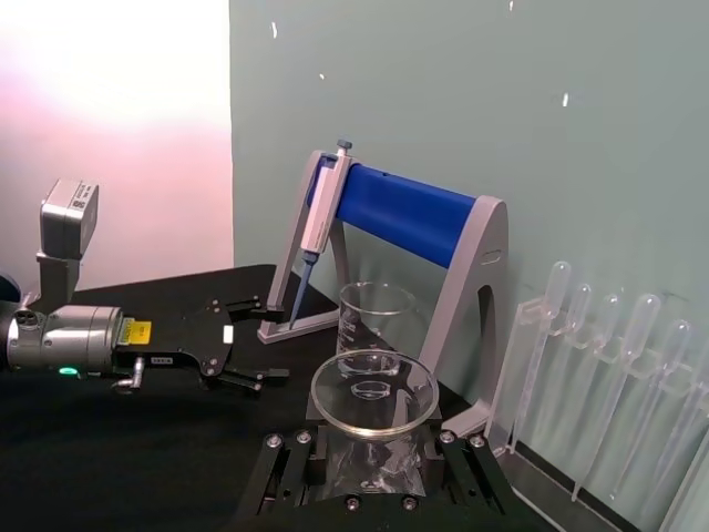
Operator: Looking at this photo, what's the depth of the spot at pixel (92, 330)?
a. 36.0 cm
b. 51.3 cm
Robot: a. 36.0 cm
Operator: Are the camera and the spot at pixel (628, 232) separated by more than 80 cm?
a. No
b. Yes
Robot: a. No
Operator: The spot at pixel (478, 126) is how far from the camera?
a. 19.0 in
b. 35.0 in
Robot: a. 19.0 in
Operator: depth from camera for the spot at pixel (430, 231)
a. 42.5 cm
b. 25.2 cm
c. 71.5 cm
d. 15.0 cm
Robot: a. 42.5 cm
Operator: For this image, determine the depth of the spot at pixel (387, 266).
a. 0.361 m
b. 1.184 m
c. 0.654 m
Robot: c. 0.654 m
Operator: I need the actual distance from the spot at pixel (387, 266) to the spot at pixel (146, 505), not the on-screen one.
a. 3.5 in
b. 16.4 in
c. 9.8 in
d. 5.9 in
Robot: b. 16.4 in
